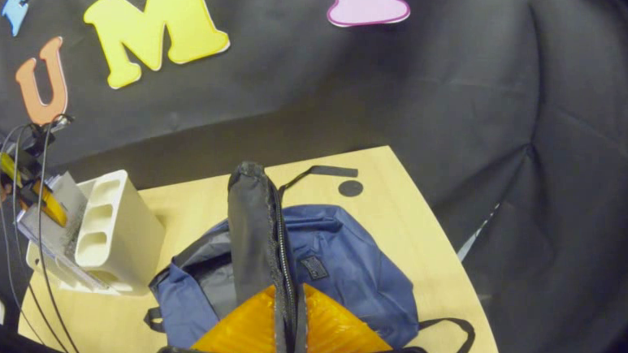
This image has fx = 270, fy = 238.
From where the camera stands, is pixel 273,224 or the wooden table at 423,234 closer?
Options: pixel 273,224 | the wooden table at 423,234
pixel 273,224
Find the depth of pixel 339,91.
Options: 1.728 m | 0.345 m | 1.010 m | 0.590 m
0.590 m
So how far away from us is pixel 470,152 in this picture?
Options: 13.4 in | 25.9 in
25.9 in
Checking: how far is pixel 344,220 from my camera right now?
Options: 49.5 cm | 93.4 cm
49.5 cm
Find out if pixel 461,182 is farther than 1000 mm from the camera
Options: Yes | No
No
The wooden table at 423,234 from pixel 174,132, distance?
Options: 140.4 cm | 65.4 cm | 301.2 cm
65.4 cm
